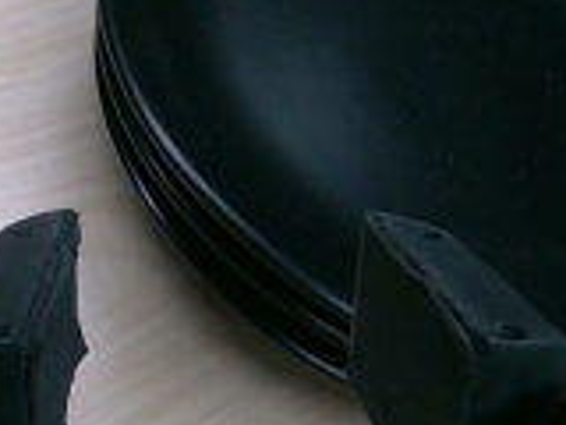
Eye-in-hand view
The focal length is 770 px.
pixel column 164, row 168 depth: 7.2 inches
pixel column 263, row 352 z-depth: 8.0 inches
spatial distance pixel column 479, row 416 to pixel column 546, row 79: 8.4 inches
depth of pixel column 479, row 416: 3.0 inches
